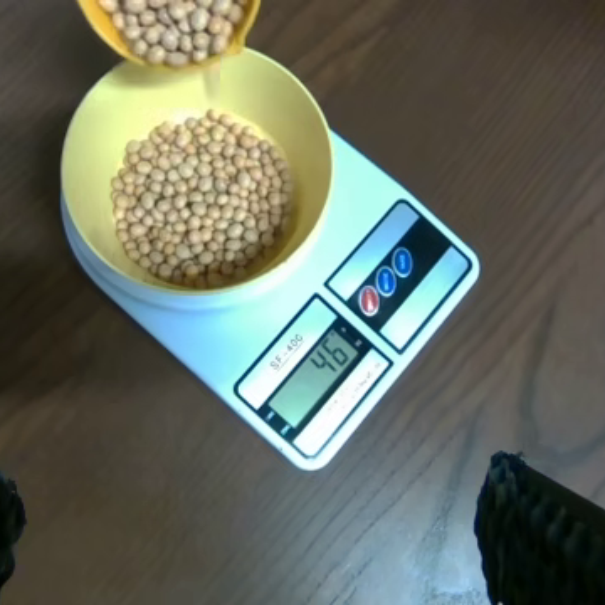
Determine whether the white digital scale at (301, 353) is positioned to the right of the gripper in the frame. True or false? true
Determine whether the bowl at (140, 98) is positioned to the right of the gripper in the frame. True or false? false
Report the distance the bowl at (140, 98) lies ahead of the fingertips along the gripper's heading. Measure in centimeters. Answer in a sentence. Along where the gripper points, the separation between its tips and the bowl at (140, 98) is 21.4 centimeters.
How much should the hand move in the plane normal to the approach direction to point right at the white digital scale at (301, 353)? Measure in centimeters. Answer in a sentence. It's 2.7 centimeters to the right and 7.6 centimeters down in the gripper's frame.
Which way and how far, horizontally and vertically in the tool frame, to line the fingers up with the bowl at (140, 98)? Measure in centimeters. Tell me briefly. Move 5.4 centimeters to the left and 4.5 centimeters up.
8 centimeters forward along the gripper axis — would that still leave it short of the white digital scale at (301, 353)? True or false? true
